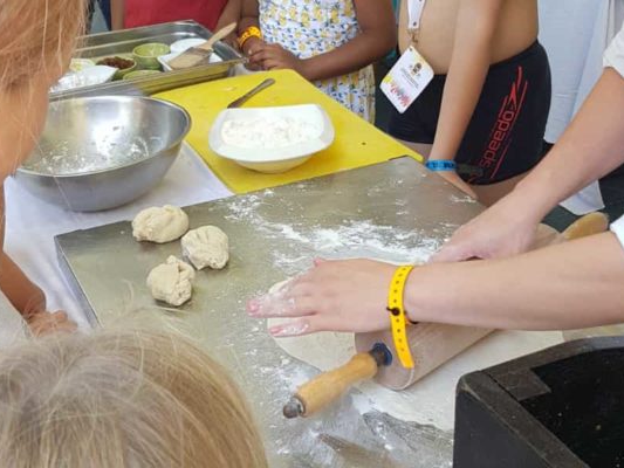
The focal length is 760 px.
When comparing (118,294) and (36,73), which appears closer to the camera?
(36,73)

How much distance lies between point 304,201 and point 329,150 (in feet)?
0.72

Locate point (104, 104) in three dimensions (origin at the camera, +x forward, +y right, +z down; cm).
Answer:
(152, -41, -26)

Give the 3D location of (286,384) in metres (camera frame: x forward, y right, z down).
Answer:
(0.95, -0.03, 0.19)

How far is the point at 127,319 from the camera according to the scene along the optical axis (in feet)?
2.15

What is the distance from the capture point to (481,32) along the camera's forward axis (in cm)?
152

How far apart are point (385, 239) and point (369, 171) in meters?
0.24

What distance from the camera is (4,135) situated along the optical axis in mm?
828

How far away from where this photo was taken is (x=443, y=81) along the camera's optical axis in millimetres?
1741

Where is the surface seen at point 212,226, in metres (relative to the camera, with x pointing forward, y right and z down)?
(1.22, -0.16, -0.01)

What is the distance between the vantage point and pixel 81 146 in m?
1.48

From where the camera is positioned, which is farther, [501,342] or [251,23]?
[251,23]

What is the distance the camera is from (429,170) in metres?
1.43

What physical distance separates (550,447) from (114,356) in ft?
1.11

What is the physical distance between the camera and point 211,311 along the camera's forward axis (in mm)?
1071

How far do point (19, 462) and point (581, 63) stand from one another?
8.86ft

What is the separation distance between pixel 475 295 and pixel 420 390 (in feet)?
0.50

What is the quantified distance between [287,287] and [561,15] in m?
2.14

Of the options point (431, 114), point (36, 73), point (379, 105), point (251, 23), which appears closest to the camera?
point (36, 73)

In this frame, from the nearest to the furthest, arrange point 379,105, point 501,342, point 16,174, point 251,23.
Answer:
point 501,342 < point 16,174 < point 251,23 < point 379,105

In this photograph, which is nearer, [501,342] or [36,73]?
[36,73]

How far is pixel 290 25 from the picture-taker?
2.16m

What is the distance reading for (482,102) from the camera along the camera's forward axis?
176cm
